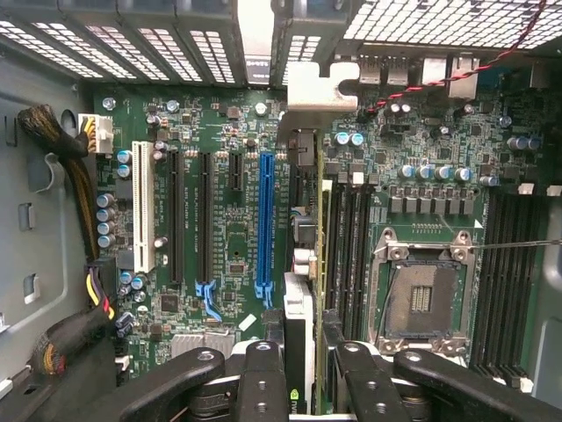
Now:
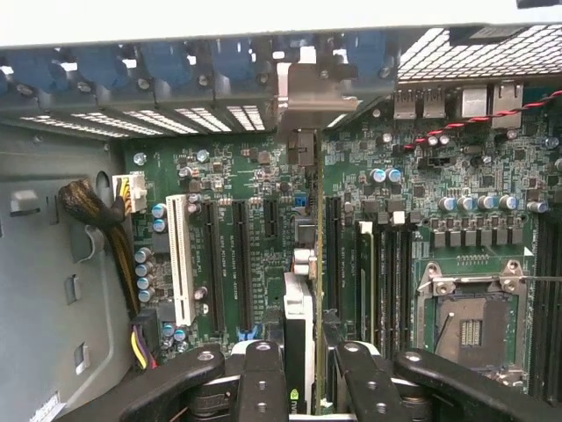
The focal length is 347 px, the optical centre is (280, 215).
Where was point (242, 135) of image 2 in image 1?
[213, 89]
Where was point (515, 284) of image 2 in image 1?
[464, 253]
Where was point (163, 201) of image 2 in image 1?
[130, 148]
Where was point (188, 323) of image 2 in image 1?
[146, 270]
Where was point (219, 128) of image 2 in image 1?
[190, 76]
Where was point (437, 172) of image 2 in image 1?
[398, 141]
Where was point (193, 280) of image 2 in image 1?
[155, 229]
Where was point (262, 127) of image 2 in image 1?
[233, 80]
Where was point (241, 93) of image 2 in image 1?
[202, 12]
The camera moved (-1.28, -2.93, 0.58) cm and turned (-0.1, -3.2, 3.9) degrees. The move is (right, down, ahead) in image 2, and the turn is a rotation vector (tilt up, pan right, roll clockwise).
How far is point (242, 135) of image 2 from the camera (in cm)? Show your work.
Match in image 1: (213, 89)
Lens distortion: small
Corrected for the turn = (213, 89) rotated by (0.1, 3.2, -3.9) degrees = (225, 94)
Parallax in y = 94 - 135 = -41 px
Pixels from centre = 94 - 215 = -121 px
Depth = (focal length × move down - pixels from centre × move ahead) / parallax = (347 × (-2.93) - (-121) × 0.58) / (-41) = (-1016.71 - (-70.18)) / (-41) = -946.53 / (-41) = 23.1 cm
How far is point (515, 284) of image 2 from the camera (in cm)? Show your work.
Match in image 1: (464, 253)
Lens distortion: small
Corrected for the turn = (464, 253) rotated by (0.1, 3.2, -3.9) degrees = (492, 240)
Parallax in y = 240 - 284 = -44 px
Pixels from centre = 240 - 215 = 25 px
Depth = (focal length × move down - pixels from centre × move ahead) / parallax = (347 × (-2.93) - 25 × 0.58) / (-44) = (-1016.71 - 14.5) / (-44) = -1031.21 / (-44) = 23.4 cm
